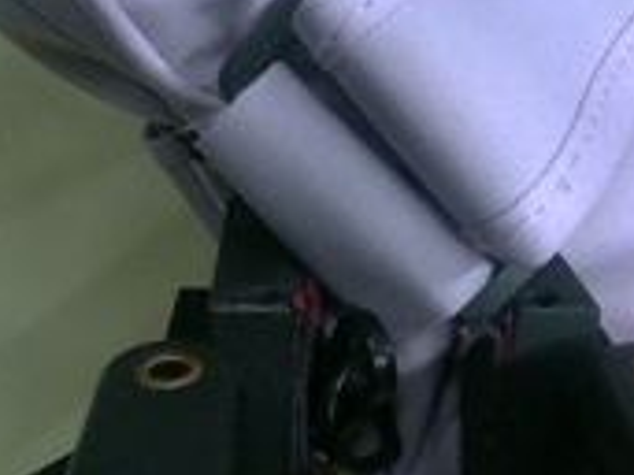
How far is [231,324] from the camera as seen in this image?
0.258ft

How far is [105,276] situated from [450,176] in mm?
162

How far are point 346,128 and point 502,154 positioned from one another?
0.61 inches

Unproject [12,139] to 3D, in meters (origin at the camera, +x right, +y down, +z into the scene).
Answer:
(-0.086, -0.028, 0.224)

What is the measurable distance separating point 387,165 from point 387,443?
0.03m

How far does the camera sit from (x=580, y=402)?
0.252ft

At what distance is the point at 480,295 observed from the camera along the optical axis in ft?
0.27

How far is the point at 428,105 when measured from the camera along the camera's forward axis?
2.99 inches

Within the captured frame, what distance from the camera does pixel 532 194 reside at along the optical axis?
3.02 inches

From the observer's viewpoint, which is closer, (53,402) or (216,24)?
(216,24)

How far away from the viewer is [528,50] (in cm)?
8.9

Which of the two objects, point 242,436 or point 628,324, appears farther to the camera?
point 628,324

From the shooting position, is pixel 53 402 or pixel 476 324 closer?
pixel 476 324

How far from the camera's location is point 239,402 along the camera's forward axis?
0.07 meters

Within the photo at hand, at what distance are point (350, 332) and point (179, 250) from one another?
152 mm

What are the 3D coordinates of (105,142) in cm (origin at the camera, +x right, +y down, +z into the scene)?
(-6.2, -2.8, 23.2)

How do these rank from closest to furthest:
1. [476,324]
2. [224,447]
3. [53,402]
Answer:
[224,447], [476,324], [53,402]

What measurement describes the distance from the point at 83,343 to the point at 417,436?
148 millimetres

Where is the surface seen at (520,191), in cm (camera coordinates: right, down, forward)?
(1.9, -0.4, 7.6)

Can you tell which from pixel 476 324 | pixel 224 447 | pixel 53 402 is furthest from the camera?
pixel 53 402

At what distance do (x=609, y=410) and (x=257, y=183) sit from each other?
0.04m

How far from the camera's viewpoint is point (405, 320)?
0.272 feet

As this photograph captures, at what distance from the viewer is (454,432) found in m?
0.09
